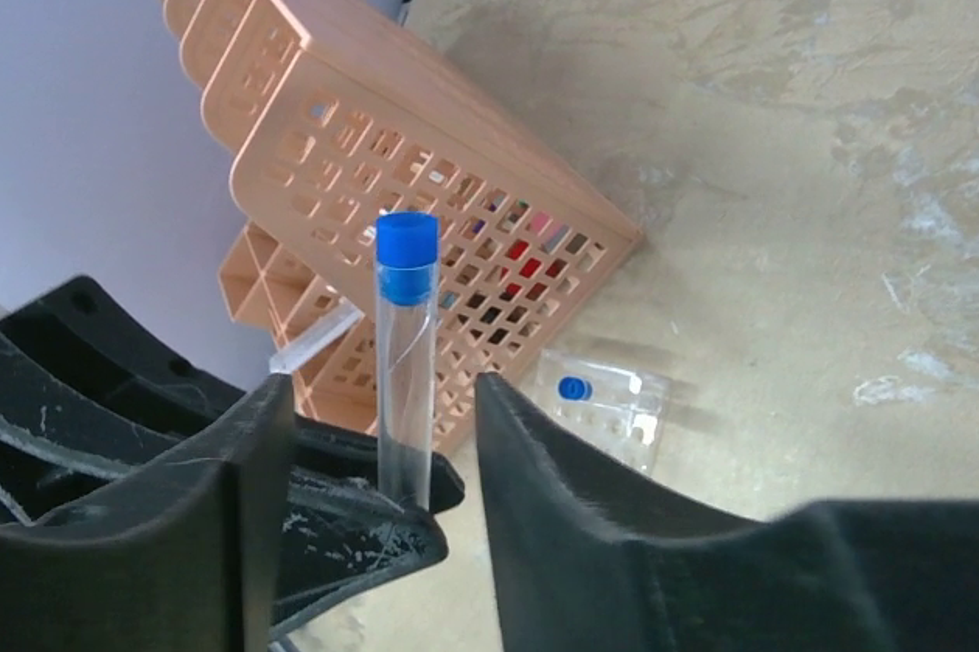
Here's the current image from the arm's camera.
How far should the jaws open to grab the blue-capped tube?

Roughly 1.2cm

